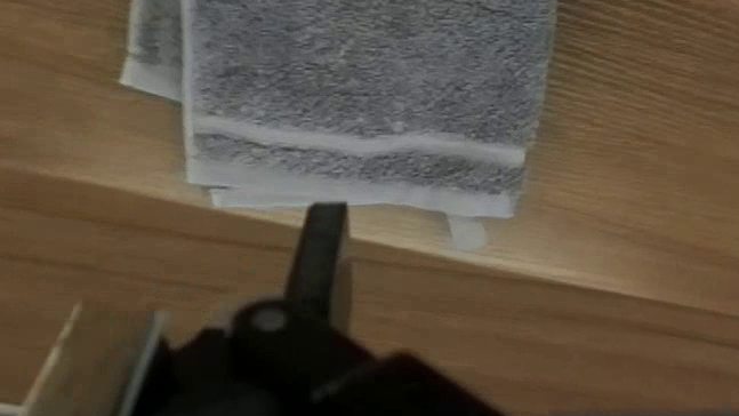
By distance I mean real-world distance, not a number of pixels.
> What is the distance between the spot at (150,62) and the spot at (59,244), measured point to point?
around 132 mm
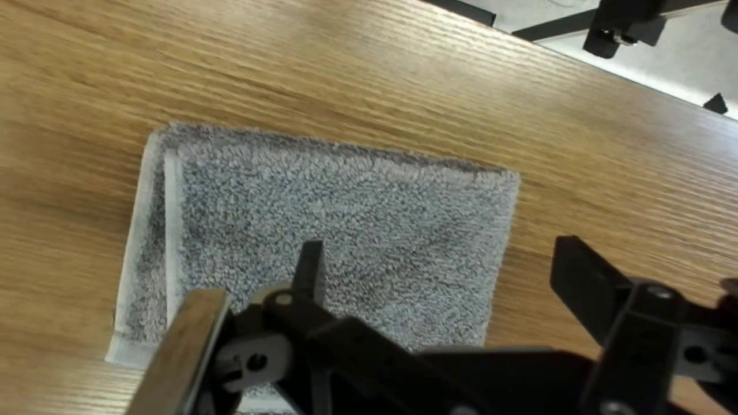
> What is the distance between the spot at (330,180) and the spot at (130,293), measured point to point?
around 111 mm
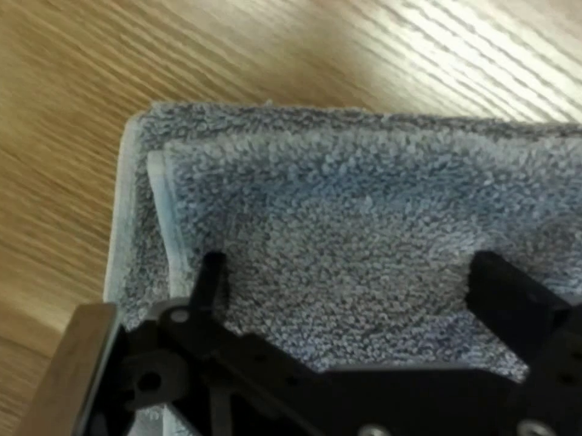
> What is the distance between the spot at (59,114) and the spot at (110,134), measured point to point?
around 19 mm
